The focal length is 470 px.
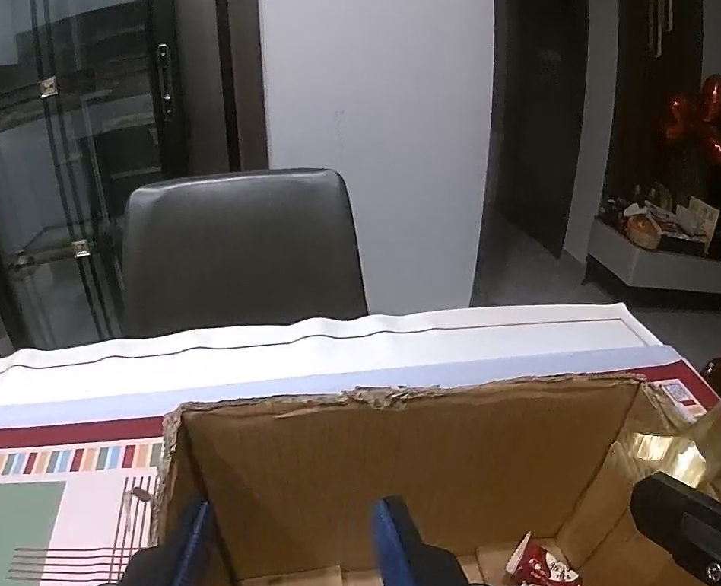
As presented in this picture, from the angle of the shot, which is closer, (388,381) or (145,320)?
(388,381)

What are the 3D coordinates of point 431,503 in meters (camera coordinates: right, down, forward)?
(0.040, 0.107, 0.224)

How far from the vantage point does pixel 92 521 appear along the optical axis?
27.1 centimetres

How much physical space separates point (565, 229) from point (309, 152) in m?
2.000

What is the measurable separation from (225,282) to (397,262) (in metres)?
0.706

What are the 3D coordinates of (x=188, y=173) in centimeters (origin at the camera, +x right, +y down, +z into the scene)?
(-45.8, -34.5, 120.8)

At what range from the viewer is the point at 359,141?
1.167 metres

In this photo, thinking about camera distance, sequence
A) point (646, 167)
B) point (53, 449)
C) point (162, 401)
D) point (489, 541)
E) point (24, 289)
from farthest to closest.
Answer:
point (646, 167)
point (24, 289)
point (162, 401)
point (53, 449)
point (489, 541)

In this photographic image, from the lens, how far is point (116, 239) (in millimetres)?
1258

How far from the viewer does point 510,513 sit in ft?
0.800

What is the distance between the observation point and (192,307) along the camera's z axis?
2.366ft

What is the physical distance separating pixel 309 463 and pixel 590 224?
2576 mm

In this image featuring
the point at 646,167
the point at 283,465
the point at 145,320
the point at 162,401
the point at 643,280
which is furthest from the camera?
the point at 646,167

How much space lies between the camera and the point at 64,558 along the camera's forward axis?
0.239 meters

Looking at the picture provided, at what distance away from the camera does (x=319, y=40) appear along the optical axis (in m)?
1.028

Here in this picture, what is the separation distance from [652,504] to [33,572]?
0.359 metres

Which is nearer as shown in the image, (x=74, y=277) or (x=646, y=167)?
(x=74, y=277)

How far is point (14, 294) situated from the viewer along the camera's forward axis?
4.052 ft

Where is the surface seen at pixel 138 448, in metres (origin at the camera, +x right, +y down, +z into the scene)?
(-0.185, 0.125, 0.342)

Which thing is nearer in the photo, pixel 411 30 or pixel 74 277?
pixel 411 30

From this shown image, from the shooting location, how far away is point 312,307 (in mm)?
754

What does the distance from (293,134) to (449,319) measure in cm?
76.5

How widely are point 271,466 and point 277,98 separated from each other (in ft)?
3.467
